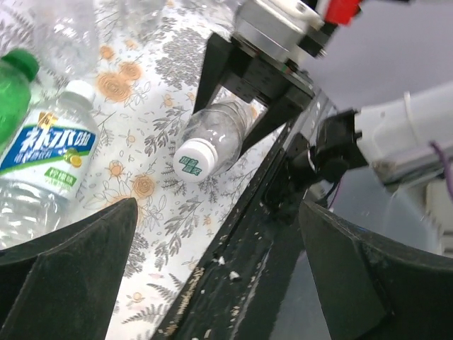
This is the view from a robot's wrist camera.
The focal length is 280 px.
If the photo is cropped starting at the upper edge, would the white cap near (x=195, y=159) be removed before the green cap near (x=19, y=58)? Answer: No.
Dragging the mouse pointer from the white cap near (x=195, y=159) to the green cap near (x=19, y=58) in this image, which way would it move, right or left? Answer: Left.
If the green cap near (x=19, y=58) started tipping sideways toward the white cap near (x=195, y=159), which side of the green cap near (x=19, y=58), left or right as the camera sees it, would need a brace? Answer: Right.
